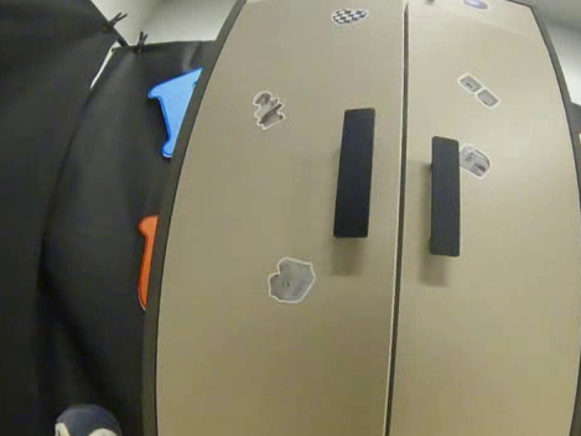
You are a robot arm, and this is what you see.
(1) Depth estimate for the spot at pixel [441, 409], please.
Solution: Maybe 29 cm.
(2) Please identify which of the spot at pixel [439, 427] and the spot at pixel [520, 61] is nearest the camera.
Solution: The spot at pixel [439, 427] is the nearer one.
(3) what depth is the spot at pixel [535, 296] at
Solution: About 35 cm.
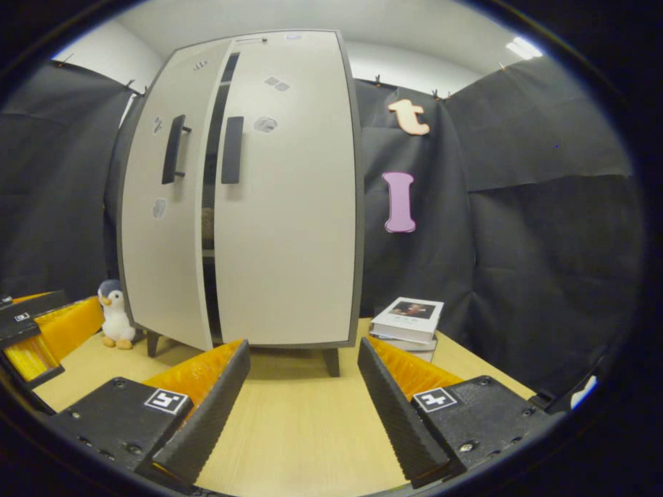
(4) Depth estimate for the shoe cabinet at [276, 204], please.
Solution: Maybe 38 cm.
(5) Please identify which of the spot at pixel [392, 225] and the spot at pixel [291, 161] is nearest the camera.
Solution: The spot at pixel [291, 161] is the nearer one.
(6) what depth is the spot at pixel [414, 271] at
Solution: About 103 cm.
